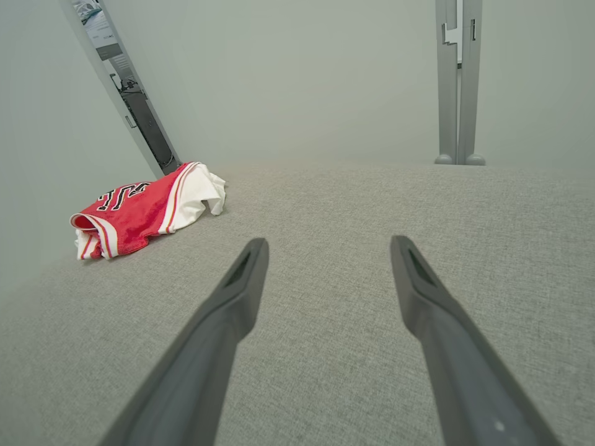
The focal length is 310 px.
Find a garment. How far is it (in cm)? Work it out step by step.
Location: (140, 211)
Edge pixels: (76, 238), (224, 181)
Size in the image = √((224 − 76)² + (238 − 181)²) = 159 px
Real size ≈ 22.0 cm
Distance = focal length × real size / size in the image = 310 × 22.0 / 159 = 42.9 cm
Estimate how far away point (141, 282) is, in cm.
32.8
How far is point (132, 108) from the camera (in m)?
1.077
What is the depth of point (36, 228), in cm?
72.8
